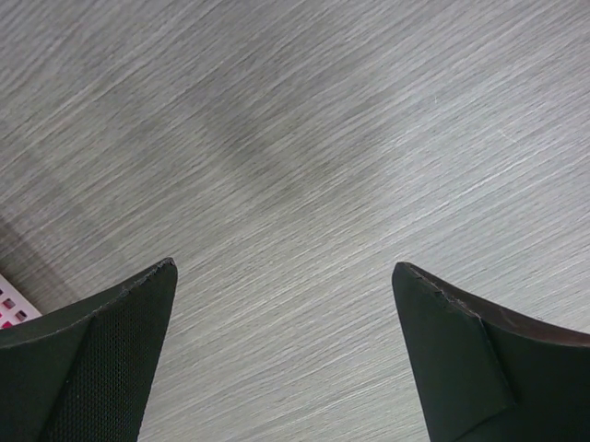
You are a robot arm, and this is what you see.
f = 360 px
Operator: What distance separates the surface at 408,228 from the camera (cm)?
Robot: The depth is 22.1 centimeters.
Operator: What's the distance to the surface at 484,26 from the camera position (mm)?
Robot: The surface at 484,26 sits about 179 millimeters away.
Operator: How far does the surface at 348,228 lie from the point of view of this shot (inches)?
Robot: Approximately 8.8 inches.
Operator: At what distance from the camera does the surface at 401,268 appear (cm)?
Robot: Maybe 14.1 centimeters.
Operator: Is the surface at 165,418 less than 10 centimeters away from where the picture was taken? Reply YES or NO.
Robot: NO
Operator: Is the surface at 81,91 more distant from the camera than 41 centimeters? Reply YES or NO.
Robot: NO
